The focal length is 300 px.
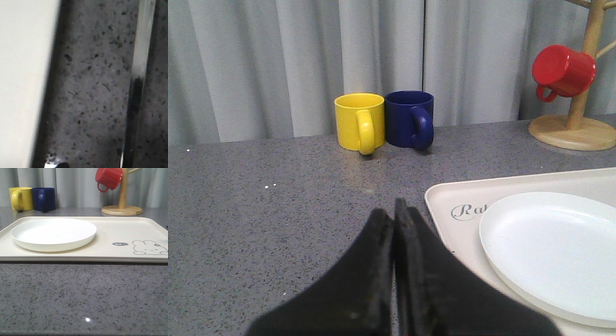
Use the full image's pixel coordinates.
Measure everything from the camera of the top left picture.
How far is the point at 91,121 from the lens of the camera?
15.2cm

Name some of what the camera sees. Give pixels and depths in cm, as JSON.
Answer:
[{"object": "slim silver handle", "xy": [135, 101], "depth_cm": 15.0}]

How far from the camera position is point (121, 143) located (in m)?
0.149

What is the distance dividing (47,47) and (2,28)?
0.093 feet

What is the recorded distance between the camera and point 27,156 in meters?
0.144

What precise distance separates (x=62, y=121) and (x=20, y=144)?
23 millimetres

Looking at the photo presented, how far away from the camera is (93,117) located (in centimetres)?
15.2

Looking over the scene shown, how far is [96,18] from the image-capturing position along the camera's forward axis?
0.156 metres

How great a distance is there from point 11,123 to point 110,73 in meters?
0.056

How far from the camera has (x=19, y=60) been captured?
158 millimetres

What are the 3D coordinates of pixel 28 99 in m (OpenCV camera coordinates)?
(-0.027, 0.008, 0.154)

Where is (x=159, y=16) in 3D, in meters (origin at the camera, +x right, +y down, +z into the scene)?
(0.038, -0.034, 0.152)

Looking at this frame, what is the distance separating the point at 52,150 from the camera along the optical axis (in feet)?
0.501

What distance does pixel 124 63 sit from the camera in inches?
6.00
